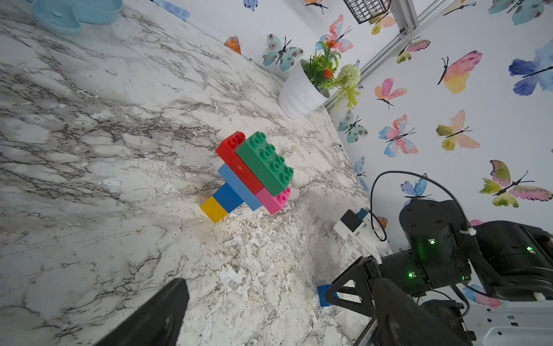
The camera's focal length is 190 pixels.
The lateral shift required before the jaws line up with the light blue block at pixel (233,180) is 5 cm to the left.
The left/right gap between the gripper fingers and the red block at pixel (231,143) measures 5 cm to the left.
Along the gripper's pointing direction, the light blue block at pixel (233,180) lies ahead of the fingertips by 13 cm.
The alignment correction needed for the green brick in the gripper's own frame is 2 cm to the left and 2 cm up.
The z-distance from the camera to the green brick is 20 cm.
Along the tool axis, the red block at pixel (231,143) sits beyond the tool tip by 14 cm.
To line up on the red block at pixel (231,143), the camera view shows the gripper should go up.
